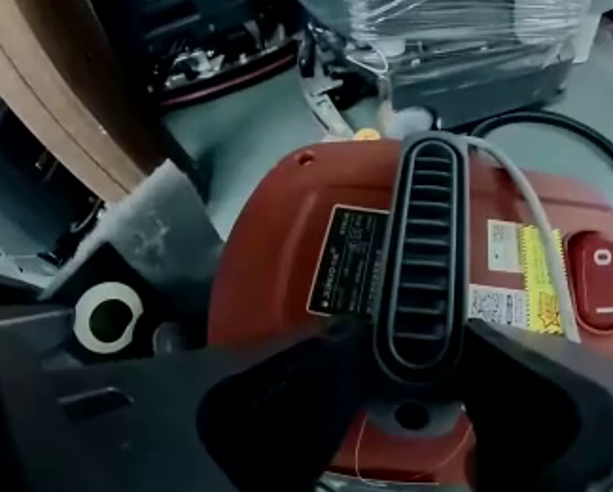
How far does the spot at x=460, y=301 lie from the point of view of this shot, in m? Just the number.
0.093

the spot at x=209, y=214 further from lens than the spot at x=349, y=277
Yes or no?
Yes

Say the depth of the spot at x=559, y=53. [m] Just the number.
0.401

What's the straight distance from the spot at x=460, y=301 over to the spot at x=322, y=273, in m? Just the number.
0.070

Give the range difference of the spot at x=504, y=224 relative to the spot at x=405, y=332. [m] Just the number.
0.026

